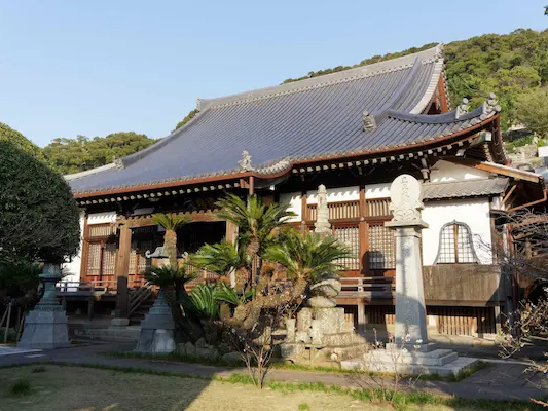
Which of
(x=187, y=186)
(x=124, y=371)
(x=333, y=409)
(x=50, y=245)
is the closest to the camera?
(x=333, y=409)

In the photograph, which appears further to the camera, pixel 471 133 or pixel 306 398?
pixel 471 133

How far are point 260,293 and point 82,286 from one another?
1130cm

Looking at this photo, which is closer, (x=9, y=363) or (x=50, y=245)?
(x=50, y=245)

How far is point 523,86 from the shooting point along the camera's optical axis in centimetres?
6117

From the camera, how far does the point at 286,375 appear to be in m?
8.52

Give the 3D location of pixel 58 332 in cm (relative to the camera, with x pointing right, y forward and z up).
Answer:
(-592, 1325, -348)

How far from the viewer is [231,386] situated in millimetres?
7534

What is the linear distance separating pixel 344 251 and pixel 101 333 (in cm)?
899

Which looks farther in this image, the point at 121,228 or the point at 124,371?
the point at 121,228

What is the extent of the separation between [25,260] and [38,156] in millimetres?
1665

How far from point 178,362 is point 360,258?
6.85 meters

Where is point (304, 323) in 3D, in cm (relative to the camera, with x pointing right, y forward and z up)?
(65, 1020, -248)

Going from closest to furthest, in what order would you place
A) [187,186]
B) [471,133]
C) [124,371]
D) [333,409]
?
[333,409]
[124,371]
[471,133]
[187,186]

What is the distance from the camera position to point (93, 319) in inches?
722

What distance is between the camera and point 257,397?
22.4 ft

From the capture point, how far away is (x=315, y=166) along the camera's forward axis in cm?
1479

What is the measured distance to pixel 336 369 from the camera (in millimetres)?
9009

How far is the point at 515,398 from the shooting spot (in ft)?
20.9

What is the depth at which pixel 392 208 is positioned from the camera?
9.56m

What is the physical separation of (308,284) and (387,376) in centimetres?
260

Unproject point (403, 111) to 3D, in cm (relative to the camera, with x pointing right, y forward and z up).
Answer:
(463, 1735, 336)

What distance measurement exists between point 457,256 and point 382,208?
2.52 meters
